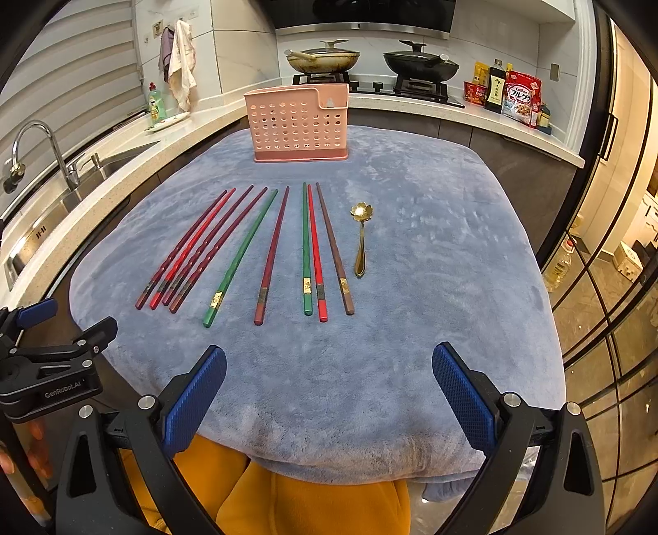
Is point 251,375 nearer to the camera than point 189,387, or the other way round? Reply in plain English.

Checking point 189,387 against point 251,375, the one with less depth is point 189,387.

What is the distance between point 251,375 and point 351,99, measured point to point in centimeters? A rough figure will do. Reply in plain English.

The 3D distance between point 251,375 and point 351,99 comes to 85 cm.

Verify: point 351,99 has smaller depth from the camera than point 496,408.

no

please estimate depth for point 389,121
[centimeters] A rough figure will do. Reply in plain English.

From the viewpoint of this photo, point 389,121 is 74 cm away.

Depth reading at point 309,188 in centimeters? A rough figure will do. Reply in plain English.

Seen from the camera, point 309,188 lies at a depth of 37 cm.

What's the camera's distance to point 300,140 in centimeters? A rough figure will do. Reply in plain English.

In this image, the depth of point 300,140 is roughly 42 cm.

